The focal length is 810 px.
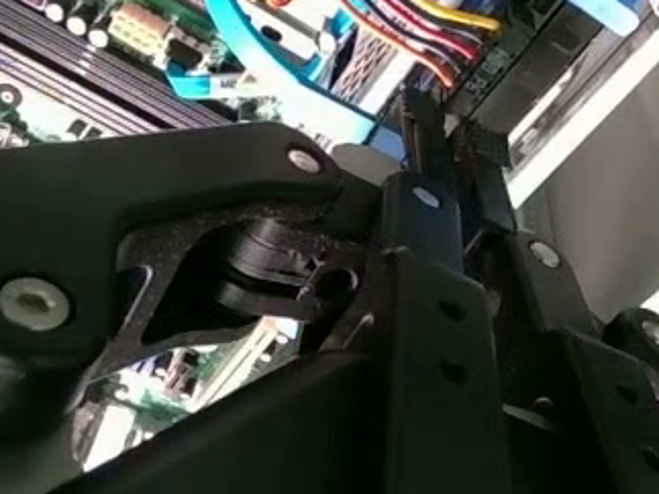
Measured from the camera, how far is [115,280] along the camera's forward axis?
0.080 meters

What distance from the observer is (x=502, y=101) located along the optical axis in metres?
0.173

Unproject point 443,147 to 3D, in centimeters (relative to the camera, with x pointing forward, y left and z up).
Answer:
(14.4, -2.1, 1.8)

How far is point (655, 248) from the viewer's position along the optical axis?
21.9cm

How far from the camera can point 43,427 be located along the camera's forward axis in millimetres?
74

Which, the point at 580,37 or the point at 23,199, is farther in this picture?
the point at 580,37

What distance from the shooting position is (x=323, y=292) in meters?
0.116

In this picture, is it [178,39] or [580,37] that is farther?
[178,39]

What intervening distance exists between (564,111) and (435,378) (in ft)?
0.366

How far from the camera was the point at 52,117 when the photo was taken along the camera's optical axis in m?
0.360

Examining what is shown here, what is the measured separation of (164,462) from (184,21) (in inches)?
10.95

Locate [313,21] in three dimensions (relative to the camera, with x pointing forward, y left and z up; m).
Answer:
(0.326, 0.006, 0.092)

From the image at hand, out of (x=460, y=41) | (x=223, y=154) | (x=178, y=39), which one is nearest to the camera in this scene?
(x=223, y=154)

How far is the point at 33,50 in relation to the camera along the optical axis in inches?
13.20

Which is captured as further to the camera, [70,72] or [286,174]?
[70,72]

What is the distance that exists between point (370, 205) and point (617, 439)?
5.2 cm

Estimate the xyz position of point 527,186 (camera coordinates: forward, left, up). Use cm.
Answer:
(18.5, -4.6, 1.4)

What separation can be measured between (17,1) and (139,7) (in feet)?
0.158

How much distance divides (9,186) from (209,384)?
1.257ft

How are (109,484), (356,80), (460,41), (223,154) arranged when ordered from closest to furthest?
1. (109,484)
2. (223,154)
3. (460,41)
4. (356,80)

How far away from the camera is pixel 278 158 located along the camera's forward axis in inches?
4.38

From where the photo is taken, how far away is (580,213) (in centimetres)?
27.7

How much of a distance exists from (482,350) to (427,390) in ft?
0.039
